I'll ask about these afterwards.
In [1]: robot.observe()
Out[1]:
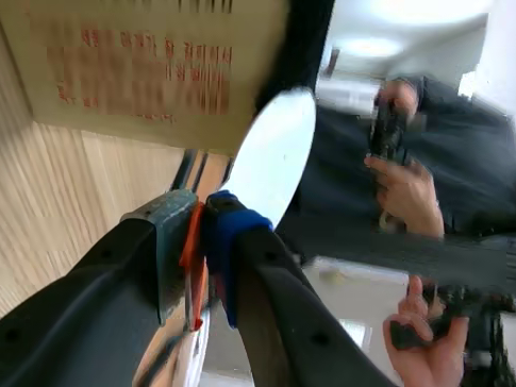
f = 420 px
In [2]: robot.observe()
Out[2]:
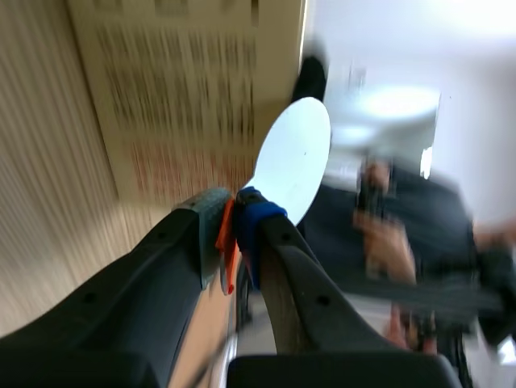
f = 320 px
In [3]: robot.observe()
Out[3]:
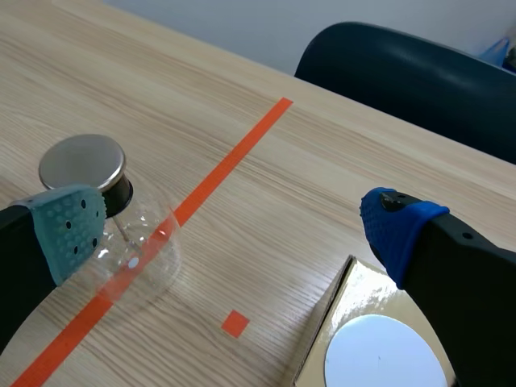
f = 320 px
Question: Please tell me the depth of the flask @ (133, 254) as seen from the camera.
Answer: About 9.4 in.

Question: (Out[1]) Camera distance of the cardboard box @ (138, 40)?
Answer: About 5.4 in.

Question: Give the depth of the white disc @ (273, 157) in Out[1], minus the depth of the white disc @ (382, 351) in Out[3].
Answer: -1.0 in.

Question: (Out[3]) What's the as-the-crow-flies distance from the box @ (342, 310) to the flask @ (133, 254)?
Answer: About 6.2 in.

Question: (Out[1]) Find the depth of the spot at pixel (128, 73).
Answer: About 5.8 in.

